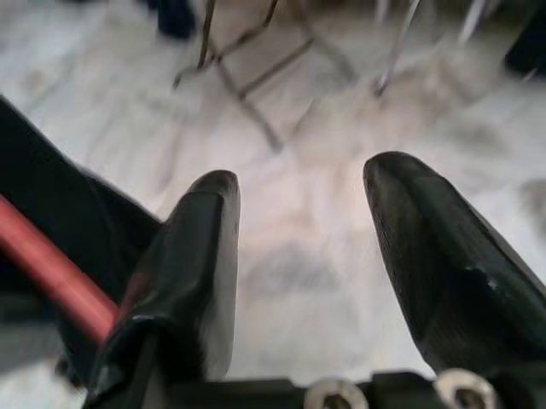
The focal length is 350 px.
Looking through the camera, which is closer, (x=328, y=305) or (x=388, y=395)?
(x=388, y=395)

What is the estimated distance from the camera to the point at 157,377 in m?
0.06

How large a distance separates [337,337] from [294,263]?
0.21 meters

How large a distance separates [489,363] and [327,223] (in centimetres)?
89.8

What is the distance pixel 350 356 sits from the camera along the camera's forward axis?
0.78 meters

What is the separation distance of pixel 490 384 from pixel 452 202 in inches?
1.30

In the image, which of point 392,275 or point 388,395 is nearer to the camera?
point 388,395

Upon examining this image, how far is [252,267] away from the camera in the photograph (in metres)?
0.92

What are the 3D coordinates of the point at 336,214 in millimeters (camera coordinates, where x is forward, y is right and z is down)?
(979, 176, 37)

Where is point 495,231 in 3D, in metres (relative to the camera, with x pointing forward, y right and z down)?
(0.066, 0.043, 0.006)

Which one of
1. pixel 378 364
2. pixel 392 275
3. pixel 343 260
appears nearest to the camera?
pixel 392 275

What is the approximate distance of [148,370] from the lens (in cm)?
6.2

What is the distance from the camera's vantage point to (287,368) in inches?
30.68

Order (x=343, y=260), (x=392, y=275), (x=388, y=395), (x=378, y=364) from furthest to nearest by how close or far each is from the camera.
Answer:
(x=343, y=260) → (x=378, y=364) → (x=392, y=275) → (x=388, y=395)

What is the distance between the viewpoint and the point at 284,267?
0.91 meters

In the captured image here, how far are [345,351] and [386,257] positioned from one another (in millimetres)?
774

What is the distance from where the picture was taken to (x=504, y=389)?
0.198 feet

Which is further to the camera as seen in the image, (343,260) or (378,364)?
(343,260)

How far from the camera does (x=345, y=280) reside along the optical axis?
0.87m

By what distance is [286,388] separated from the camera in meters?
0.06

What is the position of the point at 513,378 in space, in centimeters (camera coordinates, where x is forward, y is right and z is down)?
(6.1, 4.3, 3.2)

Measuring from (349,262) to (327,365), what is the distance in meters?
0.25

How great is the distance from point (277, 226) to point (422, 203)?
0.92 meters
